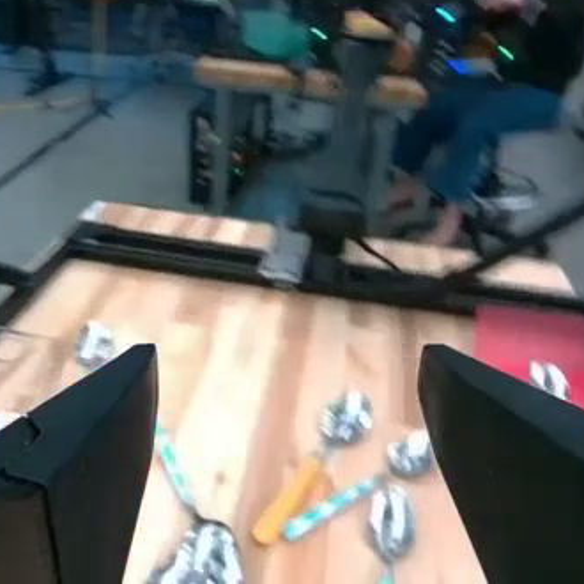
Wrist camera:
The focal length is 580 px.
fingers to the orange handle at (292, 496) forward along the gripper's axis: 307 mm
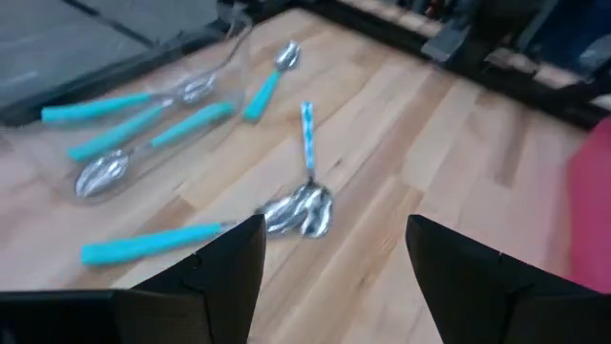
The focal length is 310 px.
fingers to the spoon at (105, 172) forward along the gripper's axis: 190 mm
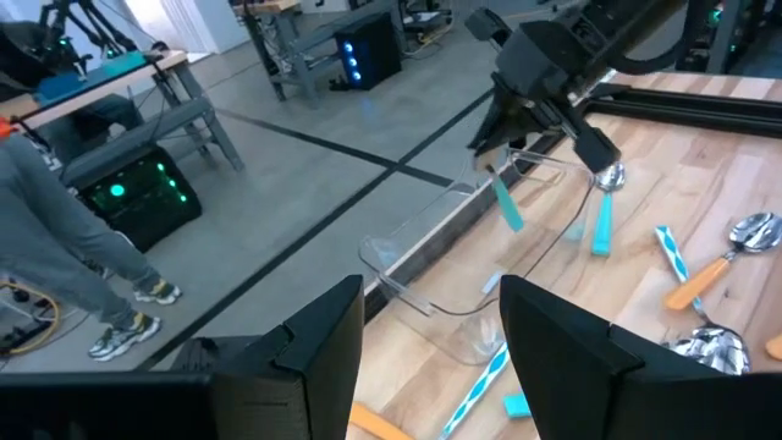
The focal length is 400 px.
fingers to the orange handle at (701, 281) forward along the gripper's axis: 272 mm
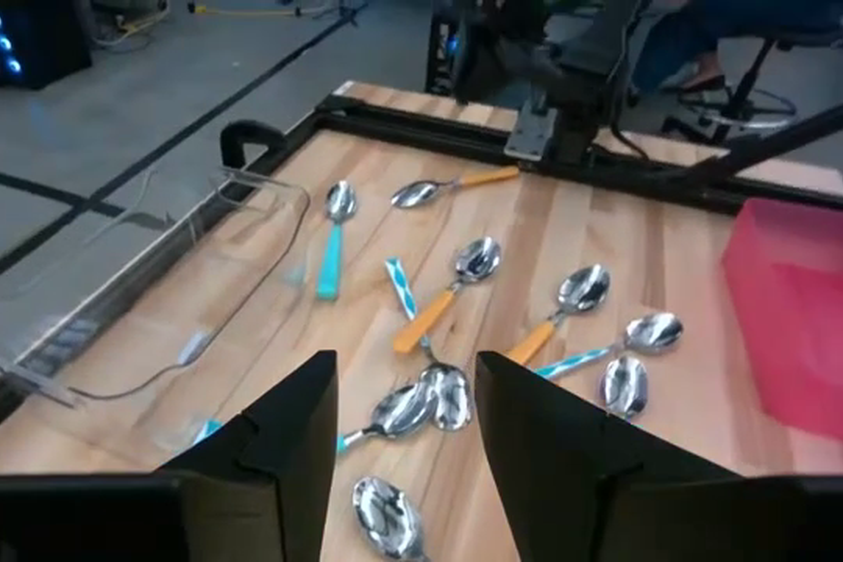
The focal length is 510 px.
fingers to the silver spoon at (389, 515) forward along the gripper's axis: 166 mm
